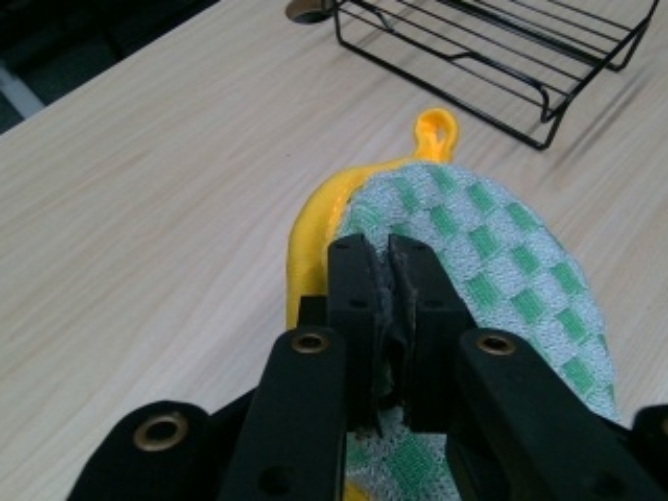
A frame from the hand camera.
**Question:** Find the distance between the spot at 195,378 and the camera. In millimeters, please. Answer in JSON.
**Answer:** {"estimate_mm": 248}

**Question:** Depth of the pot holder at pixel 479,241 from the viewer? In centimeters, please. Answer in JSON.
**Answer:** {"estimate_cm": 14.6}

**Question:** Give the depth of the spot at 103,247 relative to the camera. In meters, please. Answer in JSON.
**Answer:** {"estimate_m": 0.299}

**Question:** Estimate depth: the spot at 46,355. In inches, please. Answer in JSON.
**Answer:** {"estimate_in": 10.3}

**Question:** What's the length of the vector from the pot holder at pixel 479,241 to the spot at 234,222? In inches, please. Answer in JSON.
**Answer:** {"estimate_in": 7.5}

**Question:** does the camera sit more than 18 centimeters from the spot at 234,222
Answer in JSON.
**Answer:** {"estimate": true}

